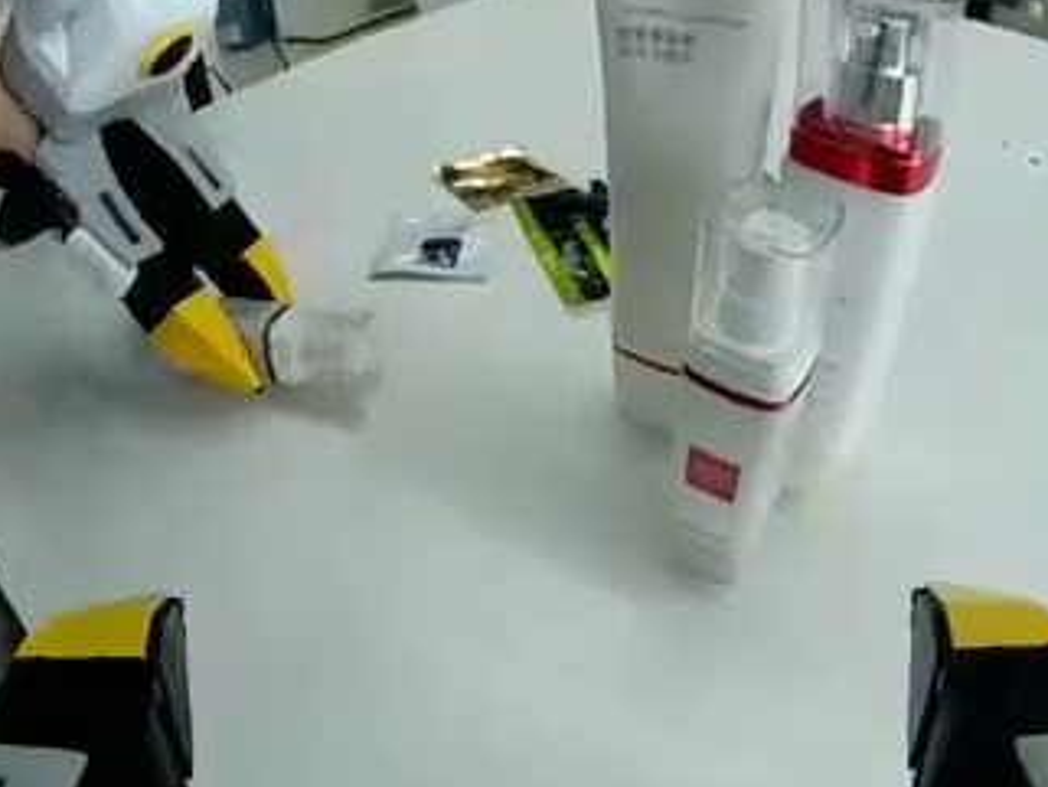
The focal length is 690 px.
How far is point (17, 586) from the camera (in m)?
0.19
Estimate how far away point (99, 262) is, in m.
0.23
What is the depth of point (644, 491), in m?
0.23
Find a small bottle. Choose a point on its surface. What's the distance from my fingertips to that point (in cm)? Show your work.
Where the fingertips would meet: pixel (605, 580), depth ≈ 12.8 cm
Small bottle: pixel (749, 360), depth ≈ 14.7 cm
Ahead = object depth - fingertip depth = 14.7 - 12.8 = 1.9 cm
Right of the fingertips ≈ 3.3 cm
Down from the fingertips ≈ -4.2 cm
Total distance = √(ahead² + right² + down²) = √(1.9² + 3.3² + (-4.2)²) = 5.7 cm
